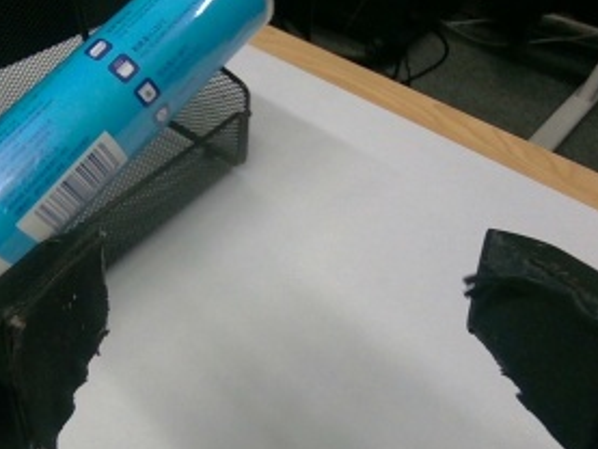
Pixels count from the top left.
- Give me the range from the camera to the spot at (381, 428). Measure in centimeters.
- 24.0 centimetres
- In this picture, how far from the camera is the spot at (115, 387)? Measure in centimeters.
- 23.6 centimetres
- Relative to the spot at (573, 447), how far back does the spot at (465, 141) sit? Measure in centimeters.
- 34.2 centimetres
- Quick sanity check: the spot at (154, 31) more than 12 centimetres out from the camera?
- yes
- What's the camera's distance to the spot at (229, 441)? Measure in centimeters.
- 22.6 centimetres
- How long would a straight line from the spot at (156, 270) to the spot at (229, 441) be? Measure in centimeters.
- 11.2 centimetres
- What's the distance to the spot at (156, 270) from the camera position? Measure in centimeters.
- 28.6 centimetres
